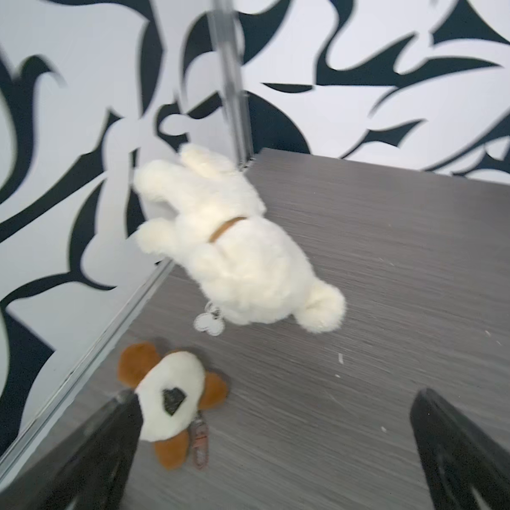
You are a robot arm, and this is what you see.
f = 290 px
Tell me the sideways offset of the white plush toy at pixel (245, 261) relative to the end effector. [inches] No need to be exact. Number only. Positive means right.

-1

How much farther forward along the gripper's axis is the white plush toy than the fingertips, in inches? No need to be exact. Number only.

7

